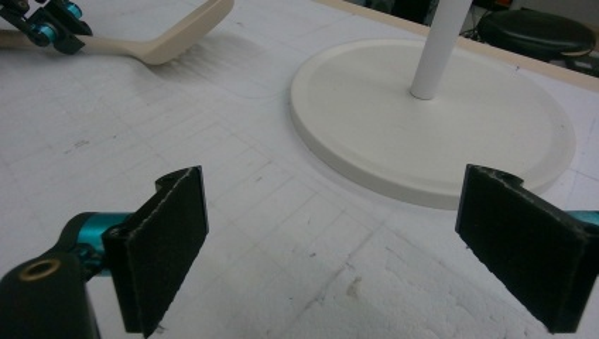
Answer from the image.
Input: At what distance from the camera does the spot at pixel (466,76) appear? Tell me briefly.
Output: Roughly 259 mm.
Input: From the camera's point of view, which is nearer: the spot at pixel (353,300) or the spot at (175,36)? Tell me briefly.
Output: The nearer one is the spot at pixel (353,300).
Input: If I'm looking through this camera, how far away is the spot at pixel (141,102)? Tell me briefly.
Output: It's roughly 244 mm from the lens.
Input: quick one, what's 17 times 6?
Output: 102
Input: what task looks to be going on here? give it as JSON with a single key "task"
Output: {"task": "tabletop manipulation, with a second gripper at the top left at a long beige utensil; exact goal unclear"}
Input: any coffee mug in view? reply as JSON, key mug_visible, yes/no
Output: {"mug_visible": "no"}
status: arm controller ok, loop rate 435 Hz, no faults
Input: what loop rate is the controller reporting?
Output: 435 Hz
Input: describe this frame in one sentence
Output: Two black gripper jaws are open over a white work surface with faint grid lines, with a round off-white base and upright pole ahead and a beige utensil by another gripper at the top left.
